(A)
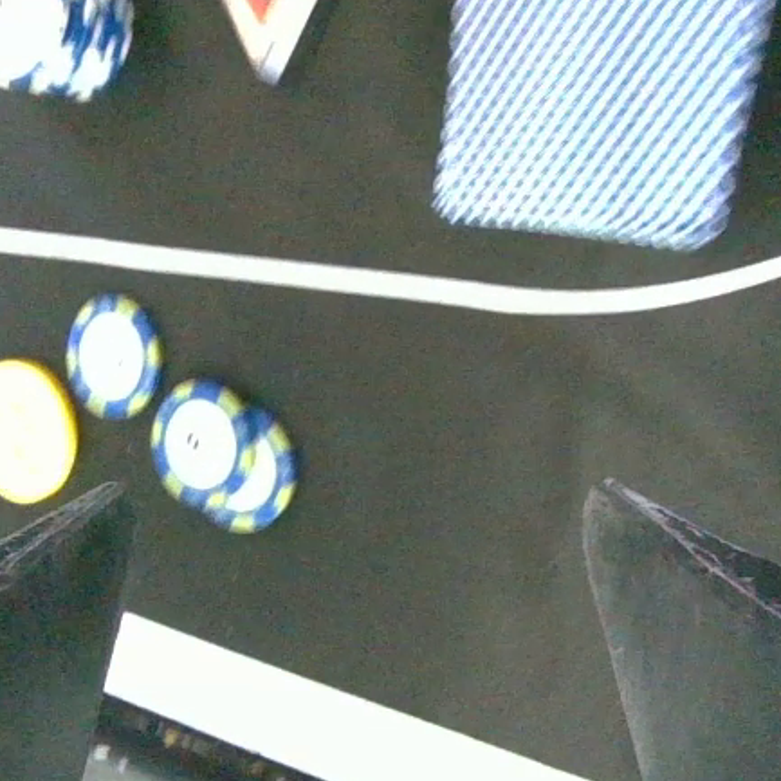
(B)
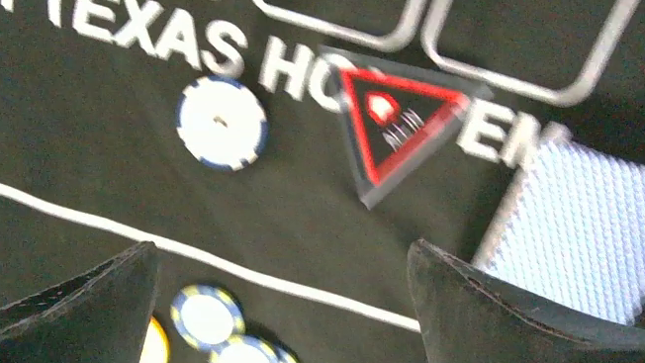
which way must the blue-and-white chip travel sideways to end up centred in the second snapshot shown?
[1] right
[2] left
[1]
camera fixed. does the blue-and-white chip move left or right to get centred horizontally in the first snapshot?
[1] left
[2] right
[2]
